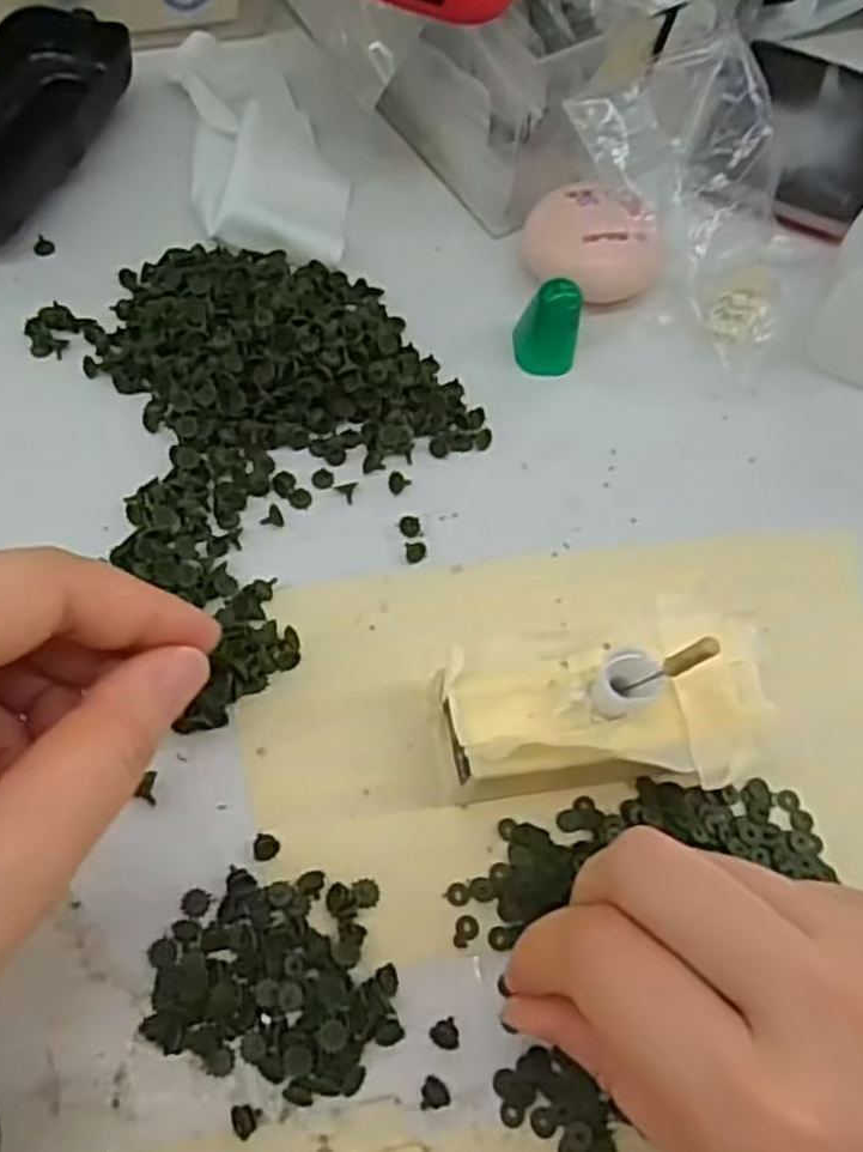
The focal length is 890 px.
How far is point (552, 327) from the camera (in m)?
0.289
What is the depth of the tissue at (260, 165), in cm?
34.1
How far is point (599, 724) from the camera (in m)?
0.213
